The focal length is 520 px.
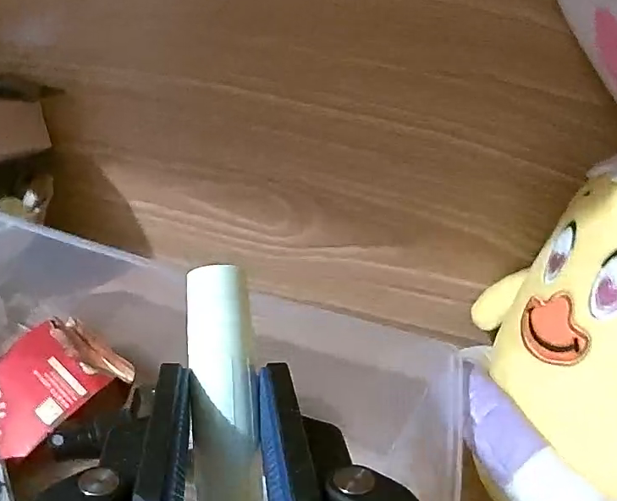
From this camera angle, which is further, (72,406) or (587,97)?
(587,97)

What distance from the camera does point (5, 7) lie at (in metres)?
0.278

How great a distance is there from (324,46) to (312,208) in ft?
0.323

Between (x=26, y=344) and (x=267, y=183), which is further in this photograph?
(x=267, y=183)

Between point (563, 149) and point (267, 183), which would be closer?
point (563, 149)

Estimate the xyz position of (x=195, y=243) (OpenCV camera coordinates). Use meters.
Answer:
(-0.076, -0.005, 0.345)

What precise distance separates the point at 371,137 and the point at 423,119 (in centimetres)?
3.2

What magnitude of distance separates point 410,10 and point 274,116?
0.324 feet

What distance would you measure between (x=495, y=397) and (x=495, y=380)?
23 millimetres

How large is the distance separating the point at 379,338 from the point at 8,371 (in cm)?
17.6

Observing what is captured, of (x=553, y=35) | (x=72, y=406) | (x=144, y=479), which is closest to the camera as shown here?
(x=144, y=479)

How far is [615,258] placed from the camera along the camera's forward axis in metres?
0.184

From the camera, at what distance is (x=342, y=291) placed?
0.344 m

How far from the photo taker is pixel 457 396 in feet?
0.662

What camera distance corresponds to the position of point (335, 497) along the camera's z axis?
0.078 meters

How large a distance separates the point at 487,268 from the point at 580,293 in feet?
0.400

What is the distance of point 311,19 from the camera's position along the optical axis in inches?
10.37

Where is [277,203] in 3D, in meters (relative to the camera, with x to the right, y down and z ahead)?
(-0.019, -0.029, 0.322)

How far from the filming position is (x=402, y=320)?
1.134 ft

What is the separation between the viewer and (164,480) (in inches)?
3.04

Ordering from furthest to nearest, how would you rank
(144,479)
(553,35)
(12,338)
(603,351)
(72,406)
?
(12,338), (553,35), (72,406), (603,351), (144,479)

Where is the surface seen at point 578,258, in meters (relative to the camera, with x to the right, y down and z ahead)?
(0.118, 0.003, 0.205)

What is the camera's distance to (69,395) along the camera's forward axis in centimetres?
21.3
